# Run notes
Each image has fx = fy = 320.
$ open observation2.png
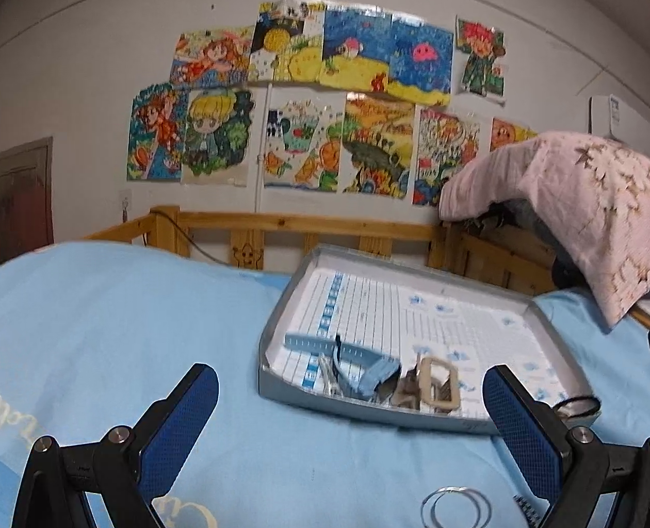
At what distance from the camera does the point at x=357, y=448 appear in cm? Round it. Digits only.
22
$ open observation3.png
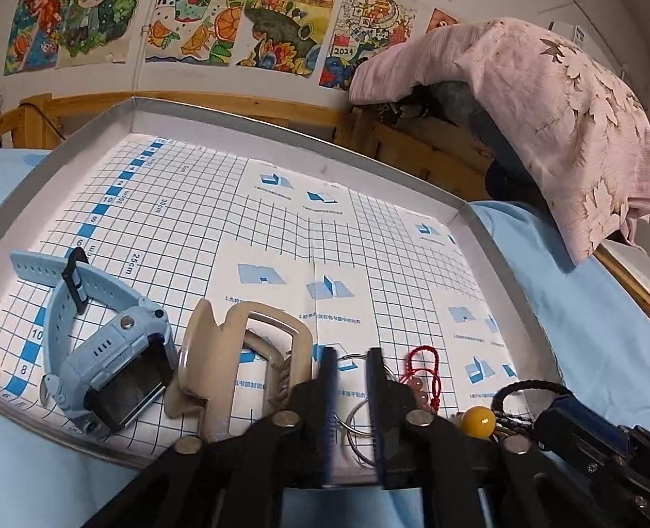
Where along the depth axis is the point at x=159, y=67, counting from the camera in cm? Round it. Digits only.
69
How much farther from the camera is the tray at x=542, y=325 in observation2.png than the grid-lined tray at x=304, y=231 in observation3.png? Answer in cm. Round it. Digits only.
16
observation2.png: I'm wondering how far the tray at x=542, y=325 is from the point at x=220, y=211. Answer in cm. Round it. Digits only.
101
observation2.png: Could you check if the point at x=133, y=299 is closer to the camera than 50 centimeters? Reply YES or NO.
YES.
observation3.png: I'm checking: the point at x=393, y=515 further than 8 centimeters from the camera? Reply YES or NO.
YES.
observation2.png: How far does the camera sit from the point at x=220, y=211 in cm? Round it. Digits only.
107
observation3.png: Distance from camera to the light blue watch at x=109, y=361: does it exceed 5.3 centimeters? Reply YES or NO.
YES.
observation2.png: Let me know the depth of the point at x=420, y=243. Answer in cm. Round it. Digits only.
114
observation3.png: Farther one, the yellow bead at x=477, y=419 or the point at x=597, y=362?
point at x=597, y=362
